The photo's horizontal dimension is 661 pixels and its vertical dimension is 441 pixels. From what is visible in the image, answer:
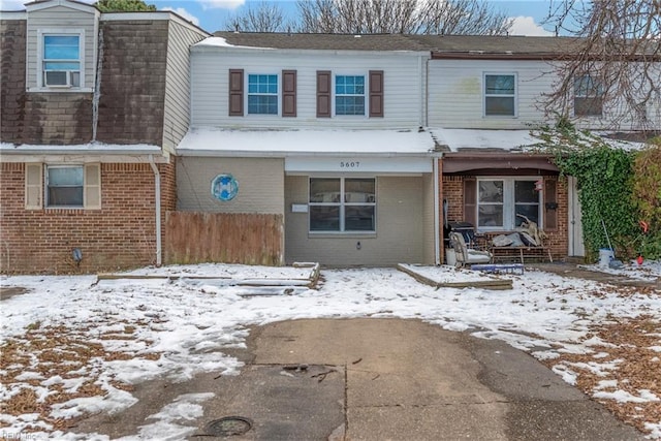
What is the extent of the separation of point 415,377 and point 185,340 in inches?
106

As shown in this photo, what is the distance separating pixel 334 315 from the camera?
735cm

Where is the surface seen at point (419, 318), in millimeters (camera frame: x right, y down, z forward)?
(1212, 1331, 7113)

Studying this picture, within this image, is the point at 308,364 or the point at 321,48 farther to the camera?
the point at 321,48

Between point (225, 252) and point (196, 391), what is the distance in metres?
7.50

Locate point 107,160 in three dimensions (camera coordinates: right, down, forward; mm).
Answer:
(-4945, -1331, 11648)

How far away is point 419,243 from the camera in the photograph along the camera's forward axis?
14281 mm

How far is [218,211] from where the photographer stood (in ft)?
42.6

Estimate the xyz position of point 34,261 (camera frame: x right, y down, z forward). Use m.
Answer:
(-6.63, 0.93, 11.75)

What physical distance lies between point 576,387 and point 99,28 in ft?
40.9

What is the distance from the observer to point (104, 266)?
11.8 m

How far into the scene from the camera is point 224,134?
1361 centimetres

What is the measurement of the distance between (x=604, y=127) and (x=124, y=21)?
42.2 ft

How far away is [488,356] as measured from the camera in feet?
17.4

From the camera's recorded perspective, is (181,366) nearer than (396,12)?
Yes

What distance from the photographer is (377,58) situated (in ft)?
46.9

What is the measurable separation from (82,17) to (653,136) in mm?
14428

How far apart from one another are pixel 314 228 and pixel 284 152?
2.52 m

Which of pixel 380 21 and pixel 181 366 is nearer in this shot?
pixel 181 366

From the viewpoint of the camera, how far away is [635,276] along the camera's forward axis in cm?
1085

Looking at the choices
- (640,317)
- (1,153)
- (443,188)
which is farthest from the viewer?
(443,188)

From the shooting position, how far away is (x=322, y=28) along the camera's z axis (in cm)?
2902

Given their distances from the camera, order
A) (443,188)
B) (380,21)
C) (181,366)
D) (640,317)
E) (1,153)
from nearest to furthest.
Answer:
(181,366) < (640,317) < (1,153) < (443,188) < (380,21)
